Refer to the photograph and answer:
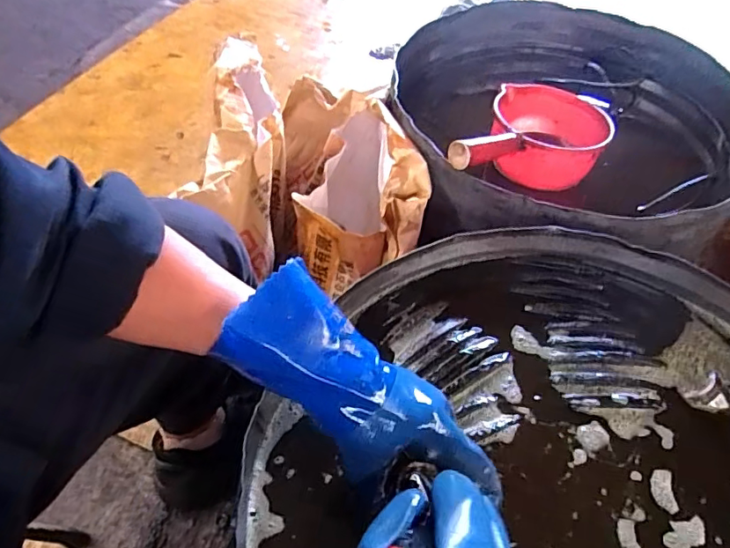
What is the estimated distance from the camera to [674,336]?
0.503 meters

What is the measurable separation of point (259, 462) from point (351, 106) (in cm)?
59.2

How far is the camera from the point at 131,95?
4.322 ft

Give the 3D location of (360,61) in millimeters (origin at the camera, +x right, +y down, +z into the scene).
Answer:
(-9, -563, 1362)

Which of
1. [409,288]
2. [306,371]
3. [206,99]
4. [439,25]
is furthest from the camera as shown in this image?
[206,99]

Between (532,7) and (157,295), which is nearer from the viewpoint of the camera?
(157,295)

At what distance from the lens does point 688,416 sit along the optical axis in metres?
0.457

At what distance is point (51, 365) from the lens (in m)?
0.374

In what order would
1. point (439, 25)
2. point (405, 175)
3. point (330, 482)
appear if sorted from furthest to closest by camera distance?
point (439, 25) > point (405, 175) > point (330, 482)

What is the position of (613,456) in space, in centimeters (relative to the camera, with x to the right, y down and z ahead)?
(22.0, 16.2, 43.9)

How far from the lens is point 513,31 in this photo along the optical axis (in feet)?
2.793

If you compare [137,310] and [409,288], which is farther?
[409,288]

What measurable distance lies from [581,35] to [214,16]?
3.629ft

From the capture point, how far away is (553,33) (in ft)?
2.761

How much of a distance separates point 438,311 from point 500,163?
0.801ft

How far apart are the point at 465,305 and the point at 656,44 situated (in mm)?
598

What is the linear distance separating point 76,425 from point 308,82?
635 mm

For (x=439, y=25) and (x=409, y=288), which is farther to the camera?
(x=439, y=25)

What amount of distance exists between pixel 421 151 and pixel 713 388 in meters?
0.409

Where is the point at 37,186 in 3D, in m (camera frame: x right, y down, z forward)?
(-0.183, -0.049, 0.303)

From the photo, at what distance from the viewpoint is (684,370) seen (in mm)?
479

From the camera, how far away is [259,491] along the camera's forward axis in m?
0.441

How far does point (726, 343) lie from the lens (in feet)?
1.619
